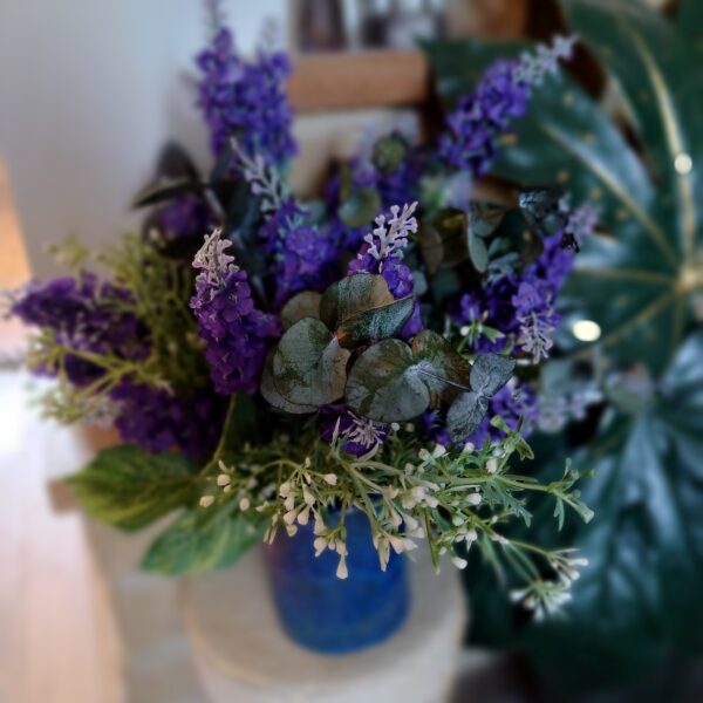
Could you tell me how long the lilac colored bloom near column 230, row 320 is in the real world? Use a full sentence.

The overall length of the lilac colored bloom near column 230, row 320 works out to 84 millimeters.

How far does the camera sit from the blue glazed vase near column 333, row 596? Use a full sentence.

The depth of the blue glazed vase near column 333, row 596 is 773 millimeters.

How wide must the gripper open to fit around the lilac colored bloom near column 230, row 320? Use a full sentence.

The width across the lilac colored bloom near column 230, row 320 works out to 39 millimeters.

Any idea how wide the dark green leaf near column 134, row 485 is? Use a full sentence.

To grasp the dark green leaf near column 134, row 485, the gripper must open about 56 millimeters.

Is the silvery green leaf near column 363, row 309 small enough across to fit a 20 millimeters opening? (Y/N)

N

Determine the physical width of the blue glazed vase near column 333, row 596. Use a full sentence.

A grasp on the blue glazed vase near column 333, row 596 requires a jaw opening of about 104 millimeters.

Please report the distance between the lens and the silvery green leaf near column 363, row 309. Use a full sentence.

From the lens, the silvery green leaf near column 363, row 309 is about 559 millimeters away.

